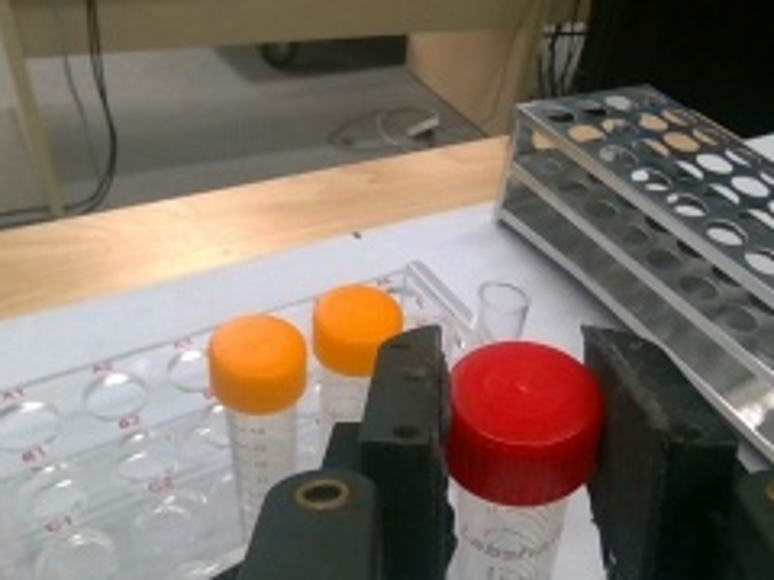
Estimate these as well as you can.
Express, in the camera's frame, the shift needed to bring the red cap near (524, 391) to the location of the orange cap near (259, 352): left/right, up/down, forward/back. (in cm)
Left: 5.0 cm, up: 0.7 cm and forward: 4.5 cm
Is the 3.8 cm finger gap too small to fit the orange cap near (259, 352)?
No
